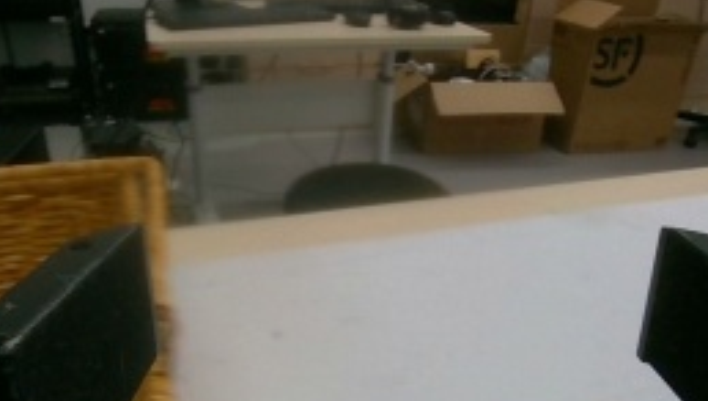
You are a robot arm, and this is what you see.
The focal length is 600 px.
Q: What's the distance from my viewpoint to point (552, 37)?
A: 101.8 in
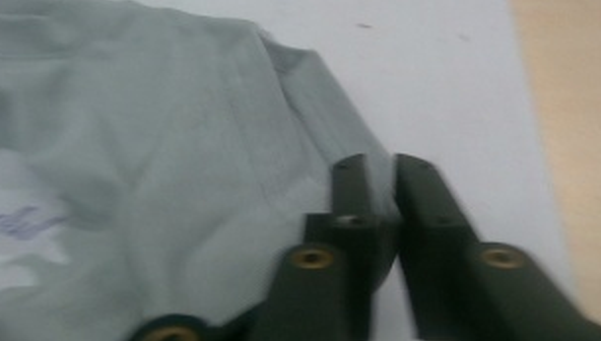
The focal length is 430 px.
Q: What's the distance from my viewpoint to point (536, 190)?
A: 5.8 in
